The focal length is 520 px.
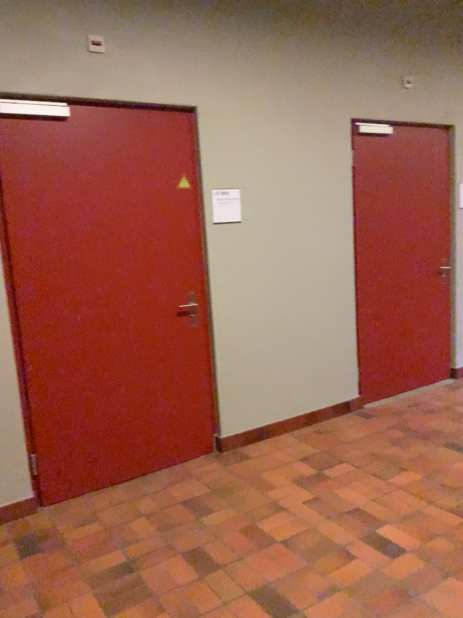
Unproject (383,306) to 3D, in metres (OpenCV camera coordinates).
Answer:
(1.23, -0.02, 4.23)

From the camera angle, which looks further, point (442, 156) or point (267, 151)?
point (442, 156)

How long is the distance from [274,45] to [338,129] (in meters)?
0.75

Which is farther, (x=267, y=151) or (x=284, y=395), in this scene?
(x=284, y=395)

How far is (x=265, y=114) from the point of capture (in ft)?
11.2

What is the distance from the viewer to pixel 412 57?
4101mm

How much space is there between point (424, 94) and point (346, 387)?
96.2 inches

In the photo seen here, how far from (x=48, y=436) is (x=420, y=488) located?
202cm

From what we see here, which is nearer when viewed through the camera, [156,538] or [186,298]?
[156,538]

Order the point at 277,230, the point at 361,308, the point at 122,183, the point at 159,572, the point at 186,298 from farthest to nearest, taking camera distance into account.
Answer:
the point at 361,308 → the point at 277,230 → the point at 186,298 → the point at 122,183 → the point at 159,572

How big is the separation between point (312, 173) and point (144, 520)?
2.48 meters

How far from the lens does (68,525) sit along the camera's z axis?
8.70ft

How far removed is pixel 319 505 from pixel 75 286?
1745 mm

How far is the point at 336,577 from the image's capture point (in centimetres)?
215

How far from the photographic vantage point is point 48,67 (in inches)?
105

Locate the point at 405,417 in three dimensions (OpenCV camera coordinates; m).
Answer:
(1.26, 0.79, 3.81)

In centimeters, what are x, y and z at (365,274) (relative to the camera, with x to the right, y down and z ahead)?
(105, -27, 408)

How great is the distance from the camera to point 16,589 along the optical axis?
2.20 m

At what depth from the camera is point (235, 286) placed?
3.42m

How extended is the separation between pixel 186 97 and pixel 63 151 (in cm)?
82

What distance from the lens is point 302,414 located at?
12.6 ft

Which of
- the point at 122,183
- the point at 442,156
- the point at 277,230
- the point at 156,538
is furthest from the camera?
the point at 442,156

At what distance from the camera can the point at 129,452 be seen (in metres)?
3.15
